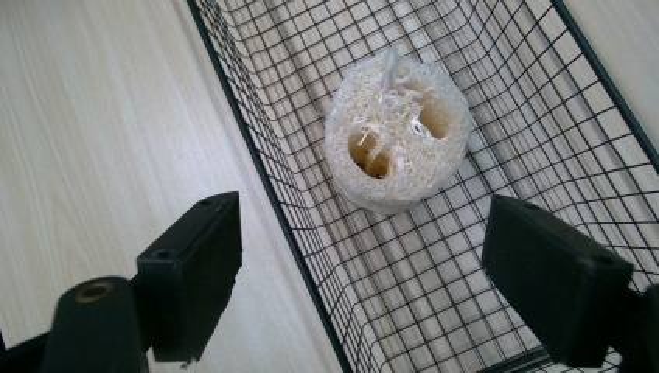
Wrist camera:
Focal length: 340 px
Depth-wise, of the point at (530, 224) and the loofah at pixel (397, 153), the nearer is the point at (530, 224).
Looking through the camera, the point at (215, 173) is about 23.5 cm away.
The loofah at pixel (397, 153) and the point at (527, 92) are 12.9 cm apart.
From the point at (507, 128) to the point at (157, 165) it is 23.8 cm.
